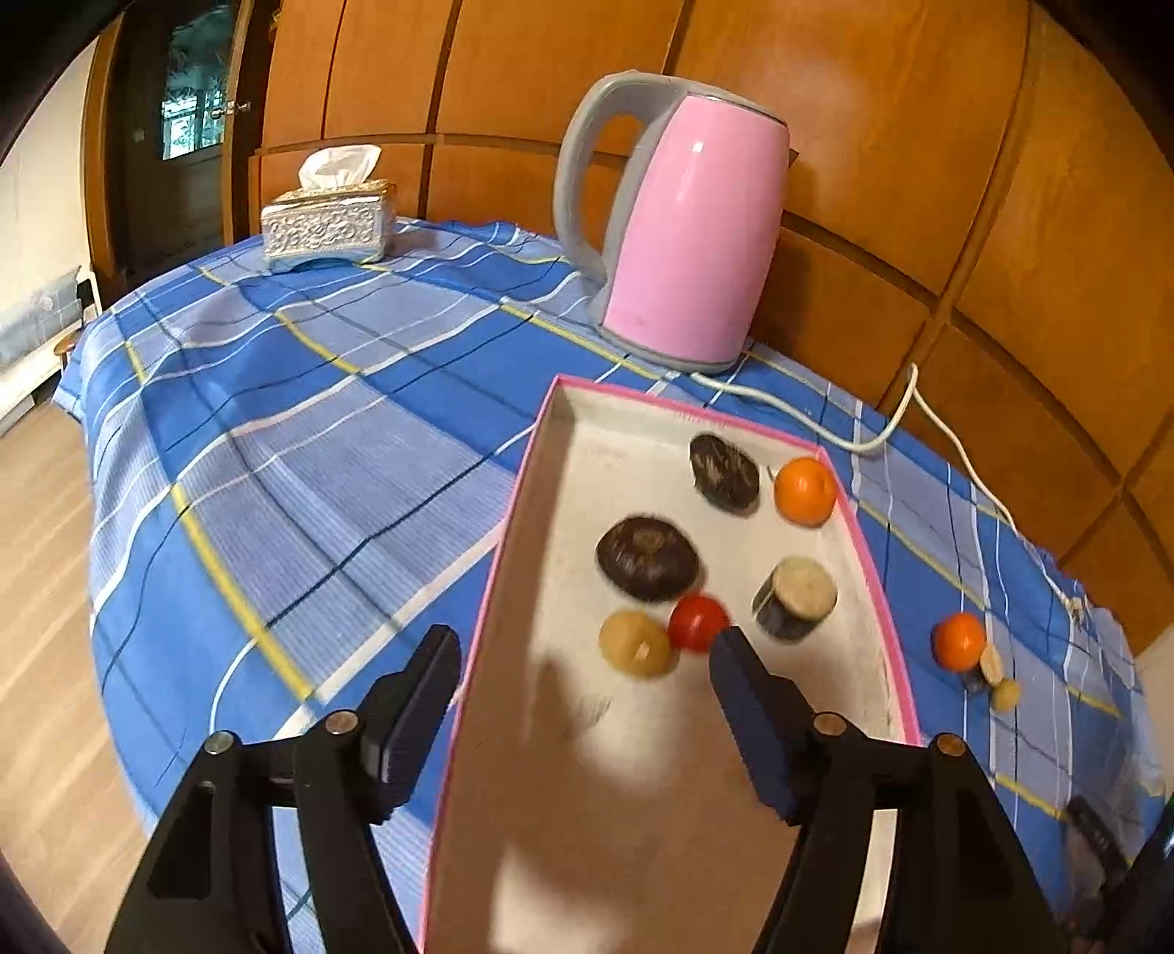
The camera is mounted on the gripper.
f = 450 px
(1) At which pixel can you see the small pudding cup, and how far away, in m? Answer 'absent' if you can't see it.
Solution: absent
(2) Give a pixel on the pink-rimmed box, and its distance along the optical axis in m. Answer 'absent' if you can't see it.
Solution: (513, 528), 0.18 m
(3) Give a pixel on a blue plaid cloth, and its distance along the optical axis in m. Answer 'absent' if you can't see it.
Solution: (294, 441), 0.23 m
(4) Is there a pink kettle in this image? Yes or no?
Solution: Yes
